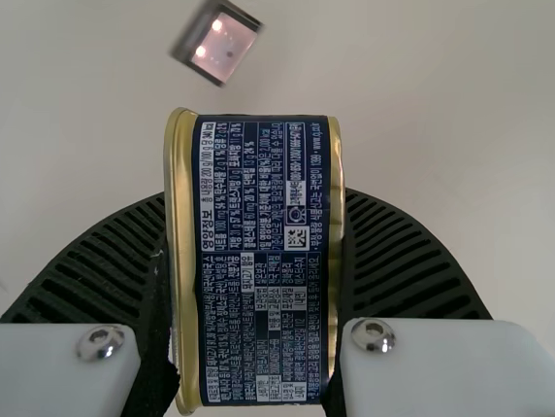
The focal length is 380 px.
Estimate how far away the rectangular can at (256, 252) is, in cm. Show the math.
Real size ≈ 8.3 cm
Edge pixels: (251, 116), (262, 403)
Size in the image = √((262 - 251)² + (403 - 116)²) = 287 px
Distance = focal length × real size / size in the image = 380 × 8.3 / 287 = 11.0 cm
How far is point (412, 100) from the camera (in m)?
0.302
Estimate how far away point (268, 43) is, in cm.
31.0
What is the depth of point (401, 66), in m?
0.303
